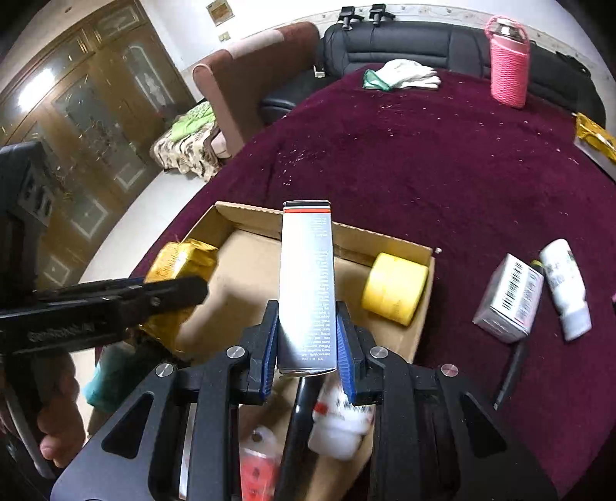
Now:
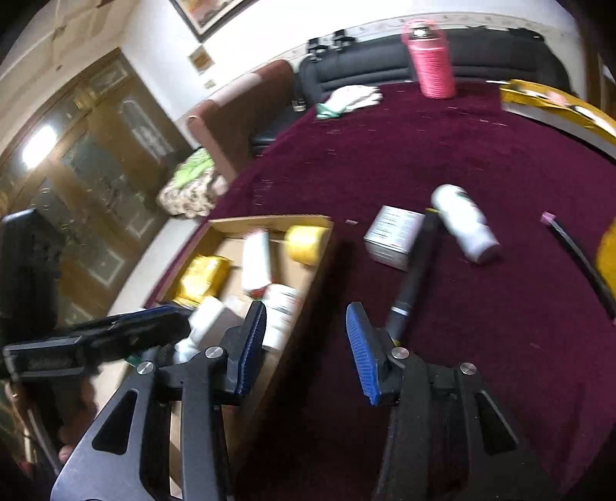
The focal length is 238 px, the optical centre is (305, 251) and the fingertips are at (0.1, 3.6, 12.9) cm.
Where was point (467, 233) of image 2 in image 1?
[573, 312]
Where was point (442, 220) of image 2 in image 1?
[548, 282]
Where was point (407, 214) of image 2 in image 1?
[528, 272]
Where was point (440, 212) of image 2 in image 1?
[547, 270]
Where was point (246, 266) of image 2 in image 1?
[283, 290]
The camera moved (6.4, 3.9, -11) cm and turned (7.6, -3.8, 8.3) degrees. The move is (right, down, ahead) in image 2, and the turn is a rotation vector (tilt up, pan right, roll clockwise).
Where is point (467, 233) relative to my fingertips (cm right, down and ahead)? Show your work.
In image 1: (573, 312)
Lens distortion: too large to triangulate
Depth by eye ≈ 17.6 cm
Right of the camera ≈ 14.4 cm
Down from the camera ≈ -1.6 cm
Offset = (right, down, depth) - fingertips = (14.4, -1.6, 17.6) - (0.1, 3.6, 12.9) = (14.3, -5.2, 4.7) cm
Between the fingers? no
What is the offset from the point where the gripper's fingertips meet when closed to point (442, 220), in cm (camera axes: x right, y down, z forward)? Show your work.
In image 1: (548, 282)
Lens distortion: too large to triangulate
Depth by eye ≈ 21.9 cm
Right of the camera ≈ 14.3 cm
Down from the camera ≈ -3.3 cm
Offset = (right, down, depth) - fingertips = (14.3, -3.3, 21.9) - (0.1, 3.6, 12.9) = (14.2, -6.9, 9.0) cm
Between the fingers? no
